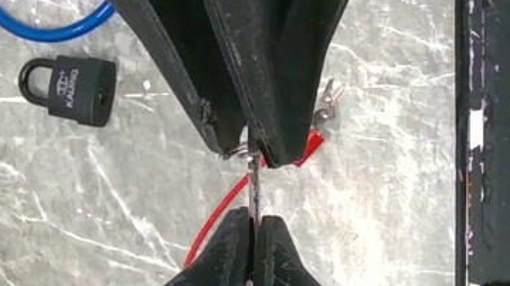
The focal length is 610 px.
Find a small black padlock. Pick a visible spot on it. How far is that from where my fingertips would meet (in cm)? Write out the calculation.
Where the fingertips would meet: pixel (261, 227), depth ≈ 14.9 cm
Small black padlock: pixel (81, 94), depth ≈ 50.9 cm
Ahead = object depth - fingertip depth = 50.9 - 14.9 = 36.0 cm
Right of the fingertips ≈ -16.4 cm
Down from the fingertips ≈ -6.8 cm
Distance = sqrt(ahead^2 + right^2 + down^2) = sqrt(36.0^2 + (-16.4)^2 + (-6.8)^2) = 40.1 cm
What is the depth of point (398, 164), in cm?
48.0
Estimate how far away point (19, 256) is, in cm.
55.9
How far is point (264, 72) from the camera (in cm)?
12.4
